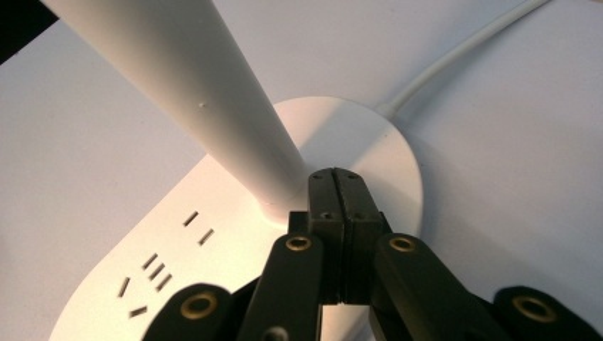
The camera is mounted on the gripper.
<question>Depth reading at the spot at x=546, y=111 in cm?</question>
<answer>Maybe 14.2 centimeters.</answer>
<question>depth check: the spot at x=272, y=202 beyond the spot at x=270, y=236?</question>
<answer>no</answer>
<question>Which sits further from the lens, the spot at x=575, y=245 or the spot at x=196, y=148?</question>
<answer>Farther: the spot at x=196, y=148</answer>
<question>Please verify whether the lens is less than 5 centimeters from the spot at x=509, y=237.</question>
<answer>no</answer>
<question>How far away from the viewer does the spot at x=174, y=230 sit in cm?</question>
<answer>About 13.4 centimeters from the camera.</answer>
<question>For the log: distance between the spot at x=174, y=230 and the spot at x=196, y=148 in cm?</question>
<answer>roughly 7.3 centimeters</answer>
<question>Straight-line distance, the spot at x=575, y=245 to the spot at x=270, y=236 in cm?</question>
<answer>That's roughly 11.6 centimeters.</answer>
